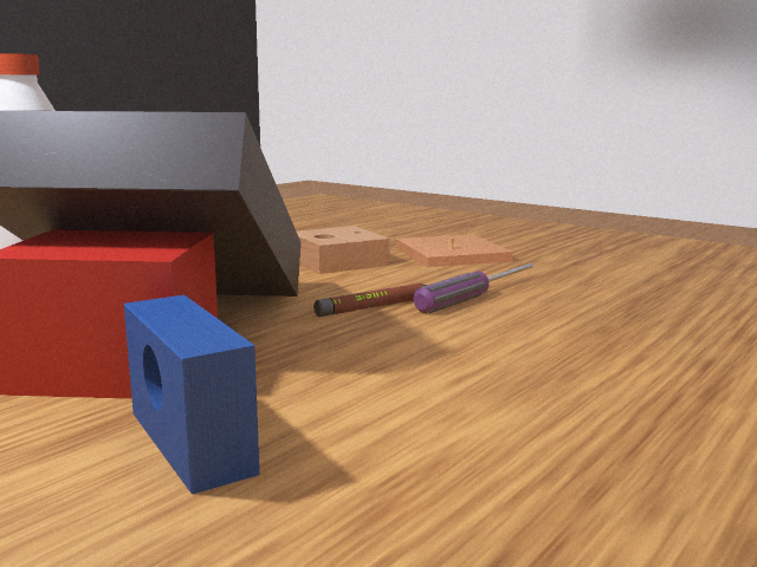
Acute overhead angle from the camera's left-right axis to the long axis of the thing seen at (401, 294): 33 deg
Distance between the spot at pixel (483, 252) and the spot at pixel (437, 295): 6.5 inches
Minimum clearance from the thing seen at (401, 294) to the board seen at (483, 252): 3.5 inches
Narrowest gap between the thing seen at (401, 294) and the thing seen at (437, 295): 0.4 inches
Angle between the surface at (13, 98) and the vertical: 27 deg
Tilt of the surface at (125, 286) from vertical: 0 deg
